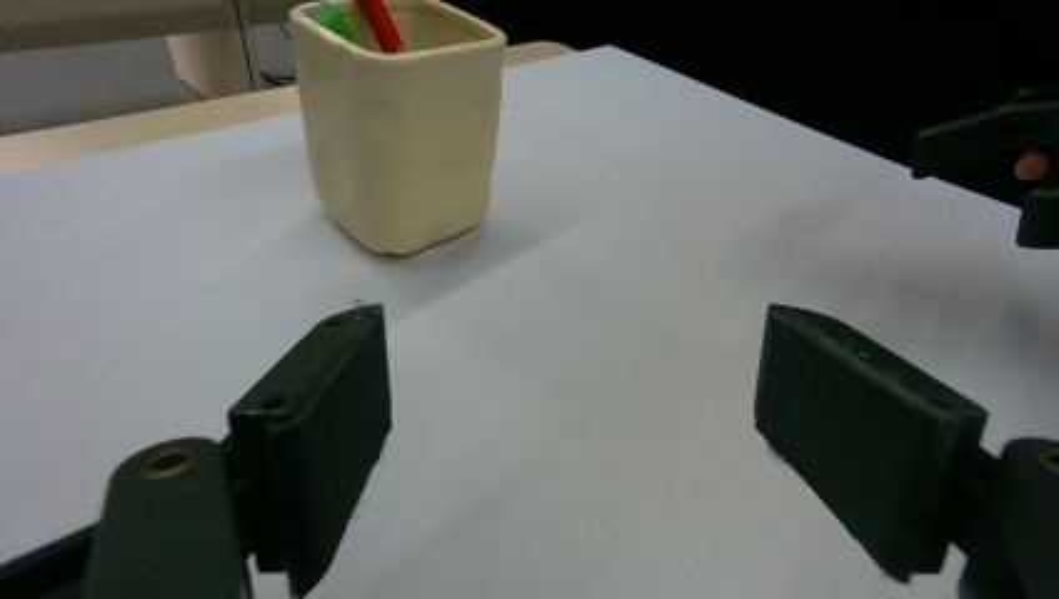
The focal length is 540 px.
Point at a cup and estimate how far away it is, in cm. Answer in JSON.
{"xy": [398, 108], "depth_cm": 23.5}
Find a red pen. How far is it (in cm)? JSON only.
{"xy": [383, 31], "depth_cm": 27.7}
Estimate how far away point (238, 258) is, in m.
0.286
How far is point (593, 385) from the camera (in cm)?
25.3
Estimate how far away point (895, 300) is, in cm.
33.5
